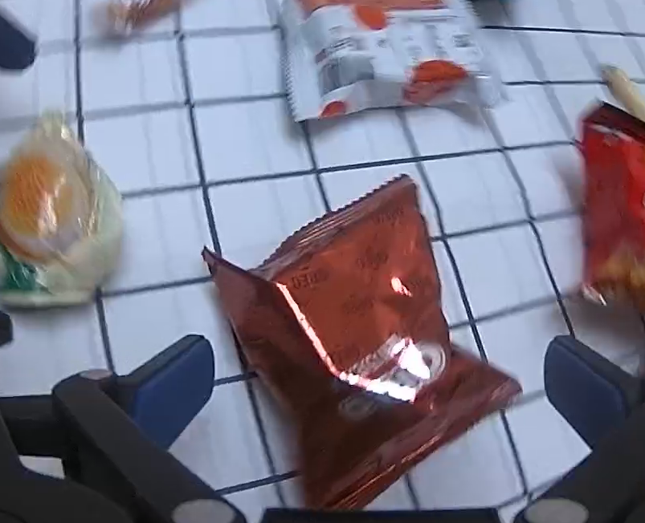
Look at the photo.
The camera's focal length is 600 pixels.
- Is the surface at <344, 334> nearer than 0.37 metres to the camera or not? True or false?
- true
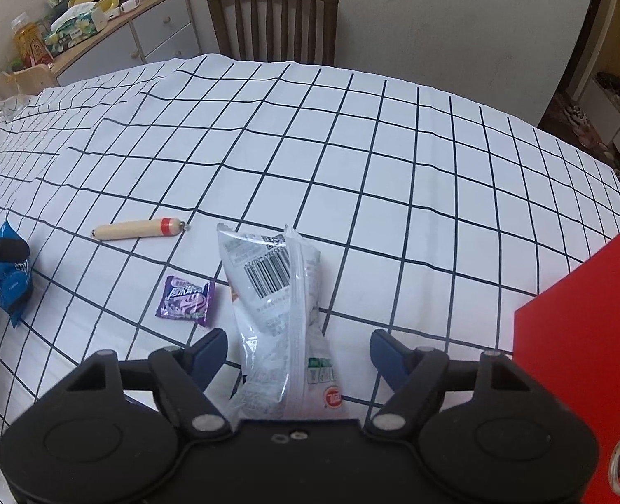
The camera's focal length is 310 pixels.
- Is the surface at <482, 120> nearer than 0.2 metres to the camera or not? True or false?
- false
